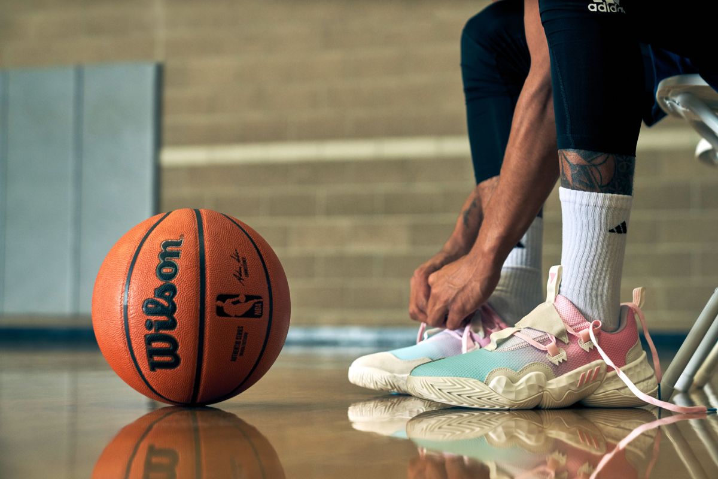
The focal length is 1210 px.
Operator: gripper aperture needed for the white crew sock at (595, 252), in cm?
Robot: Approx. 8cm.
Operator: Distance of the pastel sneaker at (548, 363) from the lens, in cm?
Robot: Approx. 147cm.
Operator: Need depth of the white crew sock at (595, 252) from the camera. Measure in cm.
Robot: Approx. 148cm.
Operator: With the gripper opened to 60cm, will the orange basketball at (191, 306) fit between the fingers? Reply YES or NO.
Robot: YES.
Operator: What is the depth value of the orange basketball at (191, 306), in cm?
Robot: Approx. 147cm.
